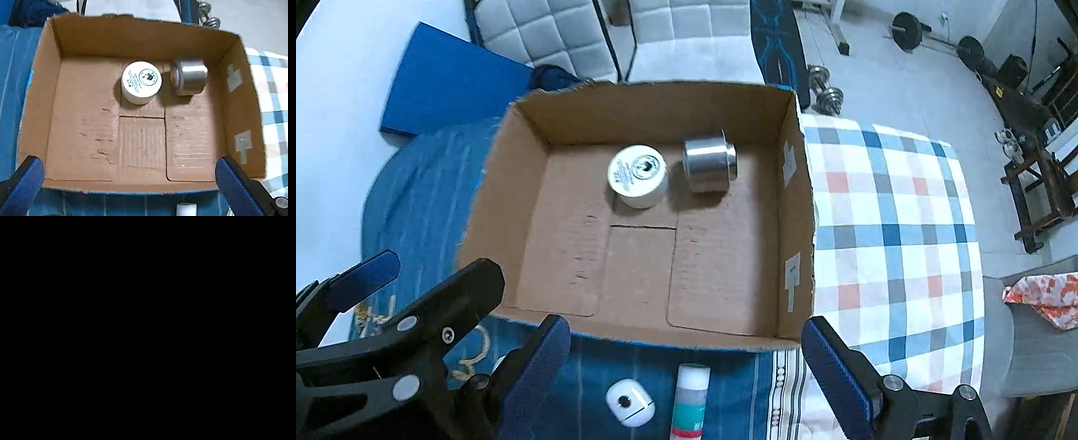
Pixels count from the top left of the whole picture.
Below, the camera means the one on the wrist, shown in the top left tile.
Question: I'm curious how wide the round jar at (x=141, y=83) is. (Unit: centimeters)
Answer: 6.9 cm

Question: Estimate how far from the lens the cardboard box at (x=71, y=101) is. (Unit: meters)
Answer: 0.372 m

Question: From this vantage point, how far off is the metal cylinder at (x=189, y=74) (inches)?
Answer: 13.5 in

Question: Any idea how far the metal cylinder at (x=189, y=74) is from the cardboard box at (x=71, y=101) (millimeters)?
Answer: 208 mm

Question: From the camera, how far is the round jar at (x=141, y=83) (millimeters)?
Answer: 360 mm

